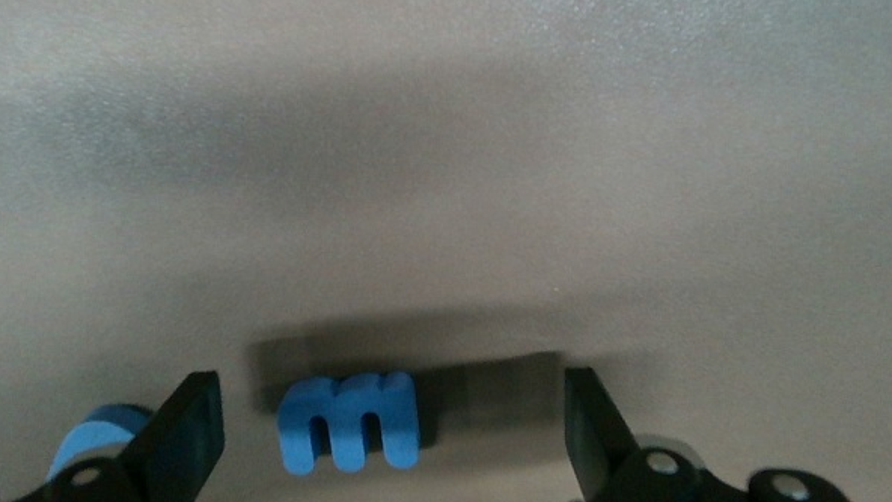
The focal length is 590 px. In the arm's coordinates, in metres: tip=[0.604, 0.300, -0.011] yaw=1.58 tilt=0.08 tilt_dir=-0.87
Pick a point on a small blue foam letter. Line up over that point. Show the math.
Small blue foam letter: pixel (348, 419)
Going straight down, the gripper lands at: (394, 377)
Gap right in the picture ~ -0.010 m
Gap up in the picture ~ -0.003 m
Picture right, in the arm's axes = (cos(yaw), sin(yaw)) = (cos(1.58), sin(1.58)) = (-0.009, 1.000)
Picture up, in the arm's axes = (-sin(yaw), cos(yaw)) = (-1.000, -0.009)
Move = gap right * picture right + gap up * picture up = -0.010 * (-0.009, 1.000) + (-0.003) * (-1.000, -0.009) = (0.003, -0.010) m
New position = tip + move = (0.604, 0.300) + (0.003, -0.010) = (0.607, 0.290) m
Length of the move = sqrt(0.003**2 + (-0.010)**2) = 0.010 m
Lined up before the move (within 0.02 m)? 0.010 < 0.02, so yes
